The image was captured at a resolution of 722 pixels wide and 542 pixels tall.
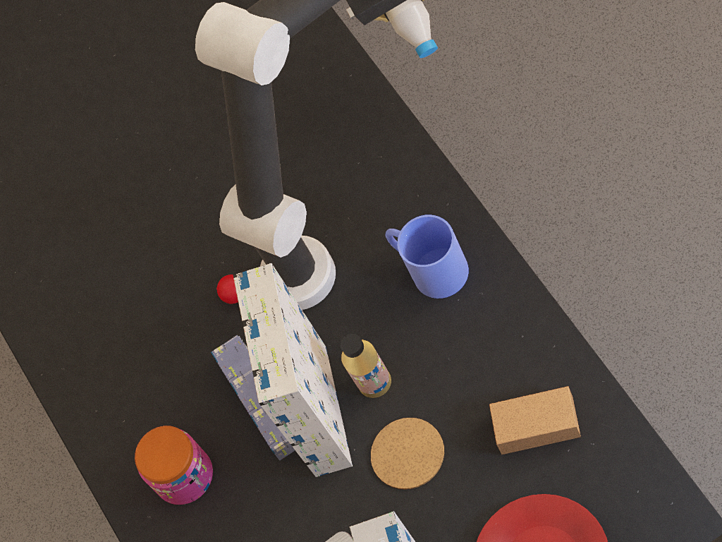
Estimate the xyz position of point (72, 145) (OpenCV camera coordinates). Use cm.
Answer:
(-45.5, -19.8, 312.0)

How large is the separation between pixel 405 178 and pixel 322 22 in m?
0.323

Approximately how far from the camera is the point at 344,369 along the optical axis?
283.5cm

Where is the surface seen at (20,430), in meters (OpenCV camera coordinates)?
(-0.667, 0.311, 3.879)

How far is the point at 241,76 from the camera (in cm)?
251.7

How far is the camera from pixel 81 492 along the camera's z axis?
3787mm

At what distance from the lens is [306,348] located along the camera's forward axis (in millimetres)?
2682

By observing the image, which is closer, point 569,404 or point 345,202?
point 569,404

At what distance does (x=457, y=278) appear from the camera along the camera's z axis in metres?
2.819

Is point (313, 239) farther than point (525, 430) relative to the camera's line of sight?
Yes

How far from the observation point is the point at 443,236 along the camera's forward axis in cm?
283.5

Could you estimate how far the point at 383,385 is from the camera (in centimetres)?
278.5

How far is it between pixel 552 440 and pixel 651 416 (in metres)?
0.915

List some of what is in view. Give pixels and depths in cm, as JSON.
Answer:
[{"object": "box", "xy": [534, 420], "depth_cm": 268.6}, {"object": "ball", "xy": [227, 289], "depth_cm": 289.1}]

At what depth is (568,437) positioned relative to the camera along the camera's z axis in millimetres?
2697

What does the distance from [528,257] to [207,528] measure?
1.190m

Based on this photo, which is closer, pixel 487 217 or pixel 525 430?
pixel 525 430

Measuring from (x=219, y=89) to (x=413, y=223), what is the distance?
473 mm
